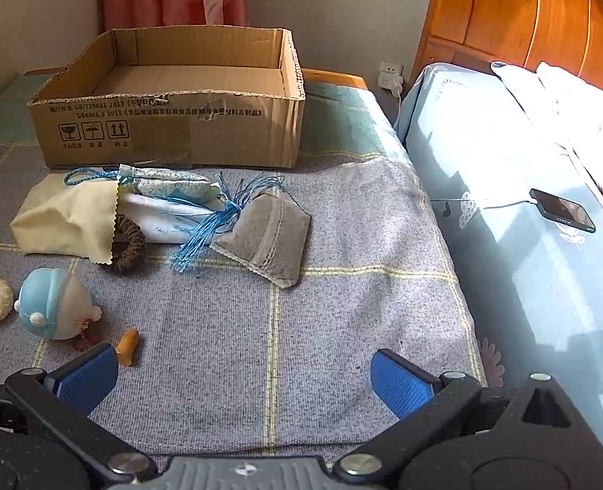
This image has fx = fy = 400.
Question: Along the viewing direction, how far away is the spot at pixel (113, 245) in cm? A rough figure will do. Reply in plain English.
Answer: 26cm, roughly.

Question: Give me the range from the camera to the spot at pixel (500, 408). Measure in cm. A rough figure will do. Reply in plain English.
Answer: 9cm, roughly.

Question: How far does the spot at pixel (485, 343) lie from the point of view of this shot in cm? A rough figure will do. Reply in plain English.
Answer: About 68cm.

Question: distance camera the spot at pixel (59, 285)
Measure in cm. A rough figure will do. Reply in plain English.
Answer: Its depth is about 20cm.

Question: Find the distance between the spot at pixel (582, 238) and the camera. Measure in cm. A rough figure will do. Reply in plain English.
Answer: That's 59cm.

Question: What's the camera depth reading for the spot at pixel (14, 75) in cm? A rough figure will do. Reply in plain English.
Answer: Estimated at 47cm.

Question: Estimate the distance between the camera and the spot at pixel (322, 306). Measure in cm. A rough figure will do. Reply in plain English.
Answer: Somewhere near 27cm.

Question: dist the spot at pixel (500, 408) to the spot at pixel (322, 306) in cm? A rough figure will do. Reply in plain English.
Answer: About 19cm.

